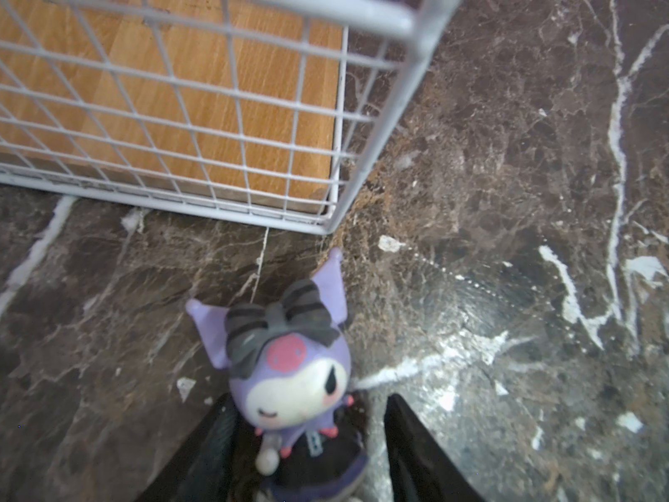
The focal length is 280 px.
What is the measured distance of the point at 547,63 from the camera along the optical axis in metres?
0.179

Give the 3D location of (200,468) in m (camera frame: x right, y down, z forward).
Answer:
(-0.031, 0.047, 0.063)

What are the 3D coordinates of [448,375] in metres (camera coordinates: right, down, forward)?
(0.045, 0.047, 0.117)

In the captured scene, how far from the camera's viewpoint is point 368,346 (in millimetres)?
113

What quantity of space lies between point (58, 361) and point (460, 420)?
14.7cm

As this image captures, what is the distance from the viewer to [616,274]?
0.149 meters

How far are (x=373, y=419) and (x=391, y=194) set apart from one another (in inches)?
3.48

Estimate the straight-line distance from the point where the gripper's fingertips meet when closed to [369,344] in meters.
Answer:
0.032

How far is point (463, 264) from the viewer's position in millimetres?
132

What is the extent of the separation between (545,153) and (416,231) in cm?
9.0

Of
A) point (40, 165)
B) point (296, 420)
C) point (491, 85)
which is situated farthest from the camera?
point (491, 85)

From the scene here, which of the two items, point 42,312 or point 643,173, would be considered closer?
point 42,312

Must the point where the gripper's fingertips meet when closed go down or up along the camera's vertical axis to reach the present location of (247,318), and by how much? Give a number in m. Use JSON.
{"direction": "up", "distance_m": 0.032}

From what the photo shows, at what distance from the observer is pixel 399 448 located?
0.090 metres

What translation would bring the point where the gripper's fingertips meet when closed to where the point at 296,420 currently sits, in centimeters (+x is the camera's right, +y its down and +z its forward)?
(-0.2, -0.8, -2.1)

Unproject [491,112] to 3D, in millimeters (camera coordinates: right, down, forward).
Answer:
(84, -70, 159)

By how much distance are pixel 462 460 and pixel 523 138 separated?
0.148 m

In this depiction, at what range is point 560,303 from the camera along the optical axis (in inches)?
5.43

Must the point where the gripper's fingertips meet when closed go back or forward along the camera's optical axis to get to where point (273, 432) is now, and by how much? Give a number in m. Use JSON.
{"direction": "back", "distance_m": 0.017}

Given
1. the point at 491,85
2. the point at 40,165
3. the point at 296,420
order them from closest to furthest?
the point at 296,420 → the point at 40,165 → the point at 491,85

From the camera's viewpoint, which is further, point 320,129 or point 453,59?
point 453,59

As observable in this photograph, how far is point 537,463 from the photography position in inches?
4.60

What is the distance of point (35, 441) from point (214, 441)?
66mm

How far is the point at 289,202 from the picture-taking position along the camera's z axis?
10.7 centimetres

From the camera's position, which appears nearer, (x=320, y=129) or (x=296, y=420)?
(x=296, y=420)

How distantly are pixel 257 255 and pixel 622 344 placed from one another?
0.551 ft

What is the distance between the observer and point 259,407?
0.072m
